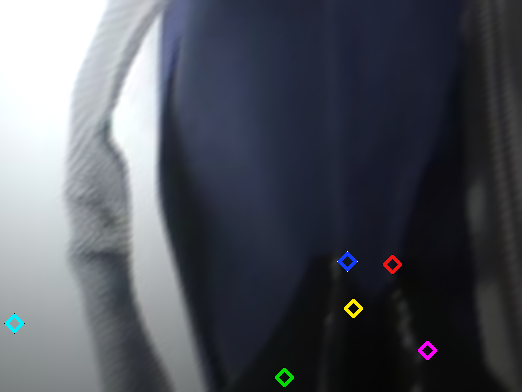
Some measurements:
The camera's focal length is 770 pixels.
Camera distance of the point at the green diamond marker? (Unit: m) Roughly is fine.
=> 0.09 m
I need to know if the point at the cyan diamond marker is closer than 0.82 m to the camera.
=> yes
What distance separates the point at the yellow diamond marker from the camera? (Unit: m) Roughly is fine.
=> 0.10 m
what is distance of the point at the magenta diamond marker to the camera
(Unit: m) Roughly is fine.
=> 0.09 m
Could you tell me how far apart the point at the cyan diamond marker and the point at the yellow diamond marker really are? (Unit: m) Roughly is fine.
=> 0.28 m
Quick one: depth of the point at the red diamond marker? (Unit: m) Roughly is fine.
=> 0.12 m
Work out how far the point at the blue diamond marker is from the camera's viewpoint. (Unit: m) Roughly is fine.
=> 0.12 m
